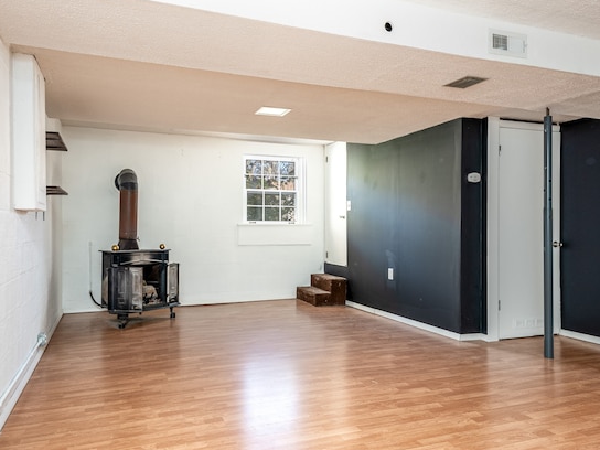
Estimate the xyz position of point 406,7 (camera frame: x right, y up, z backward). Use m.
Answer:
(0.56, 1.16, -2.49)

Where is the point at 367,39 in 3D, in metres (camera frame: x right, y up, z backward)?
(0.35, 0.96, -2.41)

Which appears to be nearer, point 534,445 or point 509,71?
point 534,445

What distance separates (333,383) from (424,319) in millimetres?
2133

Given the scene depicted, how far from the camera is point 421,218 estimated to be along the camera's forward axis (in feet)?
17.0

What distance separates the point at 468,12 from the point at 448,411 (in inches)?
90.6

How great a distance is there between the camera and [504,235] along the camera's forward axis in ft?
15.5

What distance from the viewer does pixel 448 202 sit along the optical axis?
4777 millimetres

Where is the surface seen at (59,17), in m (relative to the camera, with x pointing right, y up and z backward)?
(-1.12, 0.97, -2.15)

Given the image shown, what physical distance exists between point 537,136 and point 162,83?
377 cm

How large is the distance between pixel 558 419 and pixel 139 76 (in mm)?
3507

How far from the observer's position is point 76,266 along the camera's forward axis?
6041 mm

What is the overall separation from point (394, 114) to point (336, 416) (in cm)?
284

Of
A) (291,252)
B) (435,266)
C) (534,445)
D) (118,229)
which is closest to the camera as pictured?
(534,445)

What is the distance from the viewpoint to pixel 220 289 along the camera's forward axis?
22.4 feet

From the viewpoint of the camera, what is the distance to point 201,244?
6.76m

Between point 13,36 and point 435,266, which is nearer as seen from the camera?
point 13,36

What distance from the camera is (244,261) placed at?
698cm

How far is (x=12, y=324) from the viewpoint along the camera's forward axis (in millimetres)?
2805

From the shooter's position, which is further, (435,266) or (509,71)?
(435,266)

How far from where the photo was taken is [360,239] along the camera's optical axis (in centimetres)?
643

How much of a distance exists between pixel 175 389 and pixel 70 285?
11.7ft

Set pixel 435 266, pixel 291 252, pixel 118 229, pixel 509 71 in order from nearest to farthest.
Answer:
pixel 509 71 < pixel 435 266 < pixel 118 229 < pixel 291 252
